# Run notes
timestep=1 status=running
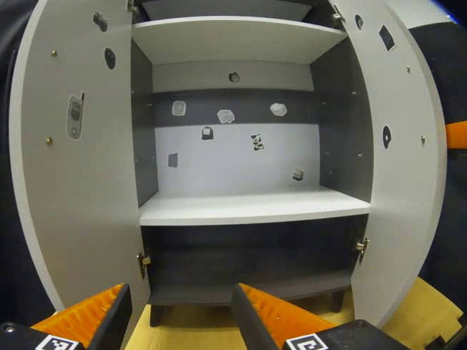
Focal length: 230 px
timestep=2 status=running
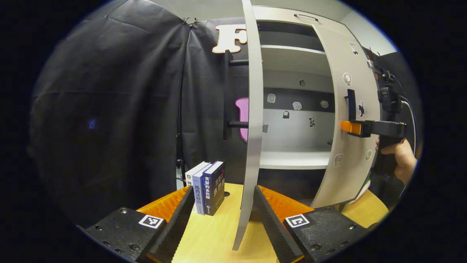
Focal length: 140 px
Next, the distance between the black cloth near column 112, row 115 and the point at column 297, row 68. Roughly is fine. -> about 838 millimetres
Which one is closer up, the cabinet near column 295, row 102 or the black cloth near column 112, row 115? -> the black cloth
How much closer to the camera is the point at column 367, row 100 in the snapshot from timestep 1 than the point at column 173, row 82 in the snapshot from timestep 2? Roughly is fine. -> 203 millimetres
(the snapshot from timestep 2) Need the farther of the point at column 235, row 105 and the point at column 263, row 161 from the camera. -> the point at column 235, row 105
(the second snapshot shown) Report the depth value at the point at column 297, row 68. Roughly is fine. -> about 526 millimetres
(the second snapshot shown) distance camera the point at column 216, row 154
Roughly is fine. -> about 777 millimetres
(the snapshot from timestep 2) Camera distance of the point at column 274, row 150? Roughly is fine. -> about 576 millimetres
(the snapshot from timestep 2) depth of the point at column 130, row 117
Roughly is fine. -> about 423 millimetres
